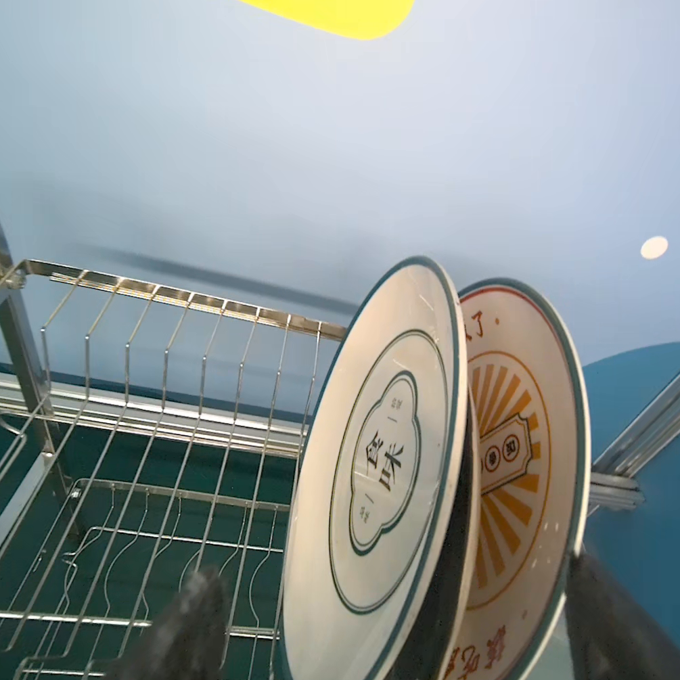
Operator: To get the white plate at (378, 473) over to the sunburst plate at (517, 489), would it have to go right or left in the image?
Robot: right
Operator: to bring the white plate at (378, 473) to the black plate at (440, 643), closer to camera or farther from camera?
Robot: closer
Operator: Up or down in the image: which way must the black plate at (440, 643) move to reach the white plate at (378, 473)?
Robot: up
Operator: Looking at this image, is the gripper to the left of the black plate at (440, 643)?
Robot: yes
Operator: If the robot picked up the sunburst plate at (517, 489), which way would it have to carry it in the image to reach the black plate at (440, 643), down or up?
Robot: down
